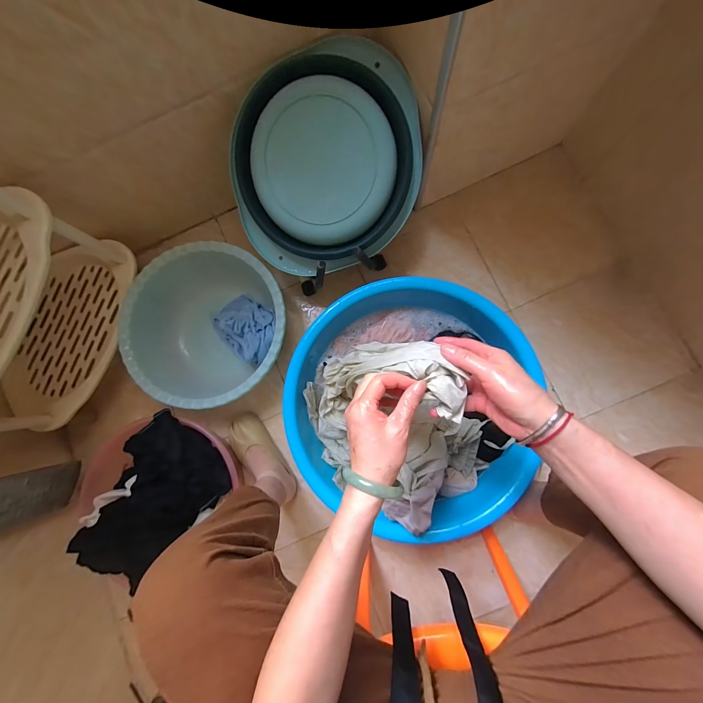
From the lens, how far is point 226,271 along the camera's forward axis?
0.768 metres

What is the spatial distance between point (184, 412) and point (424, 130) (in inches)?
32.50

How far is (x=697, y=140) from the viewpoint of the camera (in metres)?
0.518

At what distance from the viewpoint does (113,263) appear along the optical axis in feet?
2.336

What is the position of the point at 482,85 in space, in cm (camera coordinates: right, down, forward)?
(22.2, -44.9, 50.3)

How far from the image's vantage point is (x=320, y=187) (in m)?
0.576

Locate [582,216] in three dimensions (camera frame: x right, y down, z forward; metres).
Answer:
(0.563, -0.330, 0.728)

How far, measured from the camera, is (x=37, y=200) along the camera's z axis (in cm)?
52.2

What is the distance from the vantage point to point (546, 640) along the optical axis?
34.2cm

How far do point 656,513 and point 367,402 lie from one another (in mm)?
250

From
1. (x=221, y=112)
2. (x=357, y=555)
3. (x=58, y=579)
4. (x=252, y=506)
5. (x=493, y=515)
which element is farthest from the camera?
(x=58, y=579)

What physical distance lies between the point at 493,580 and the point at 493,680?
0.395m

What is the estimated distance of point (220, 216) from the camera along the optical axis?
84.1cm

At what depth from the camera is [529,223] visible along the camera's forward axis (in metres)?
0.749

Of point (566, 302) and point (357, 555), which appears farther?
point (566, 302)

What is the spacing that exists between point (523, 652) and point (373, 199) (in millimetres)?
704

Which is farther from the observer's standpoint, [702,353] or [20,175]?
[702,353]

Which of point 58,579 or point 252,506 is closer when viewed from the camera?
point 252,506

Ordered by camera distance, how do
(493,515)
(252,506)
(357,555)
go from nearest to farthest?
(357,555)
(252,506)
(493,515)

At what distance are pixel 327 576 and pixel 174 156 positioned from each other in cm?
83.4

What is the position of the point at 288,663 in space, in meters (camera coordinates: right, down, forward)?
(-0.055, 0.269, 0.258)

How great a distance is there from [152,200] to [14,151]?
0.764 ft

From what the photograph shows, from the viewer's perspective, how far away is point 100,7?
411mm
